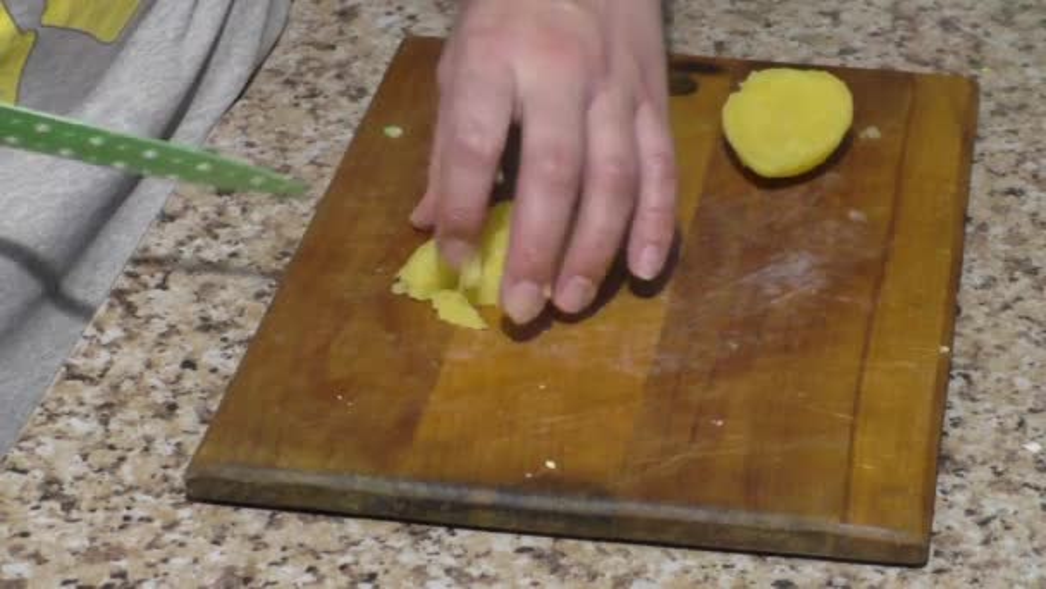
Question: If I'm looking through this camera, how far away is the wooden cutting board at <649, 369> (centimetres)? Spell it out.
Answer: Eighty-six centimetres.

Question: How far is pixel <580, 14> from me, looking through this camera (centimetres)? Spell it out.
Answer: Eighty-six centimetres.

Question: Say the depth of the yellow potato piece at <787, 119>. Measure in centimetres. Spell it out.
Answer: Ninety-six centimetres.

Question: Which is closest to the camera between pixel <300, 9> and pixel <212, 336>?
Answer: Pixel <212, 336>.

Question: i need the depth for pixel <604, 166>
Measure in centimetres. Spell it out.
Answer: Eighty-five centimetres.

